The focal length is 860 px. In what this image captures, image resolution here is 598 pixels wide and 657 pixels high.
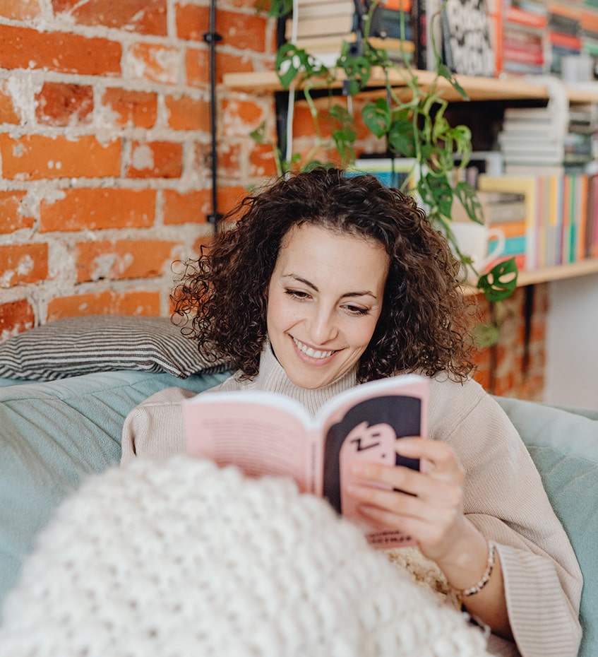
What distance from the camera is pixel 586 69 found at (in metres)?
2.73

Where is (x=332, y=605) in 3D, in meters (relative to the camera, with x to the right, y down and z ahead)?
(0.03, 0.22, 0.68)

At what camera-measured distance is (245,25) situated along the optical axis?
1870 mm

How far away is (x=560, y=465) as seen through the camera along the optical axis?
4.00ft

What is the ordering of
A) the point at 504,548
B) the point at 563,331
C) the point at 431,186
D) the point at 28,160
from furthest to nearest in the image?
1. the point at 563,331
2. the point at 431,186
3. the point at 28,160
4. the point at 504,548

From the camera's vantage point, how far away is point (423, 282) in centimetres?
124

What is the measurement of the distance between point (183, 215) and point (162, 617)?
1216mm

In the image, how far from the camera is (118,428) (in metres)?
1.20

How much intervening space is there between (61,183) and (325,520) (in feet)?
3.27

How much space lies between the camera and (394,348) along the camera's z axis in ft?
4.24

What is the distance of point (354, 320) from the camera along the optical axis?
1.17 meters

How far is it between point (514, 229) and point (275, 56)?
756 mm

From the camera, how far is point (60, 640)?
2.12 ft

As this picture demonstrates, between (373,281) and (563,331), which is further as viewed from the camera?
(563,331)

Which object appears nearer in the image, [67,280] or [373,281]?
[373,281]

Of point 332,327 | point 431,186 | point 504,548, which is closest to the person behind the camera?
point 504,548

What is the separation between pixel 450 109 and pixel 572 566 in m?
1.62

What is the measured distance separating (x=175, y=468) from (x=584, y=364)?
2.44m

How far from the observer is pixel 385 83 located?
1766 mm

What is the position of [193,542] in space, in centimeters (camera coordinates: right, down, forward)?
(-9, 17, 70)

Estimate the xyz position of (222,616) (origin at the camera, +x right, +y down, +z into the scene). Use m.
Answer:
(-0.06, 0.22, 0.65)

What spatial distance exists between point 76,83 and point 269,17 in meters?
0.55

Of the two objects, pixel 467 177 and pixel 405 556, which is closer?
pixel 405 556
